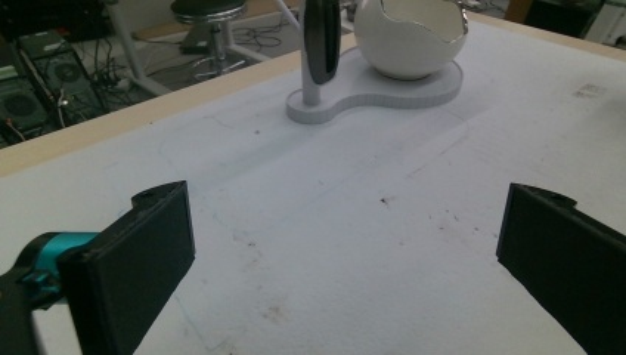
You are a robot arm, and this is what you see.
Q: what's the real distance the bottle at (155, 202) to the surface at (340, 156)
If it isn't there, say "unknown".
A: unknown
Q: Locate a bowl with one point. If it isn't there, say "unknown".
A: (411, 36)
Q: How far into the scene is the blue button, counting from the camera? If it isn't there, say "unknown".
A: unknown
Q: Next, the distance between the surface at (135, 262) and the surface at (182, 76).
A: 2112 mm
